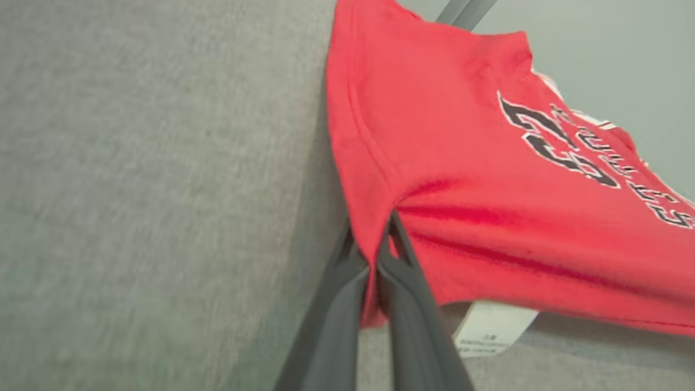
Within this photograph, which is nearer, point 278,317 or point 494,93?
point 278,317

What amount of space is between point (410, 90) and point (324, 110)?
5.9 cm

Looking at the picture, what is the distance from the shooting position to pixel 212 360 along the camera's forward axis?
0.101 metres

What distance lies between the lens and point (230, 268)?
116mm

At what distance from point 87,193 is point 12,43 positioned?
0.230ft

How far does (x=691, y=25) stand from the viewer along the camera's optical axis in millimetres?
558

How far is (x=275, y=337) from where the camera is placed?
0.111 metres

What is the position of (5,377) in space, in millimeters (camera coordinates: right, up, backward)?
(-84, -45, -80)

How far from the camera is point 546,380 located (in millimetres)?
150

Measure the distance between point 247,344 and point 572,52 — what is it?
76.1 centimetres

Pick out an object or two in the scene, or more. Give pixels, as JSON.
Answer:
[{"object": "garment", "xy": [469, 186]}]

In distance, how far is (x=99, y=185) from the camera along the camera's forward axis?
11.1 centimetres

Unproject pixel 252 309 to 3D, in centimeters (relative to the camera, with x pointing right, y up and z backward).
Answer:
(-3.1, -3.8, -11.2)

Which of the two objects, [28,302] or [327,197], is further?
[327,197]

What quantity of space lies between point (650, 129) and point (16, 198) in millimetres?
1047

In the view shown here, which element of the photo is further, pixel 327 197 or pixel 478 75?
pixel 478 75

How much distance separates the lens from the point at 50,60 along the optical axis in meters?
0.125

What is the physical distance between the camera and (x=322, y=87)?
0.185 metres
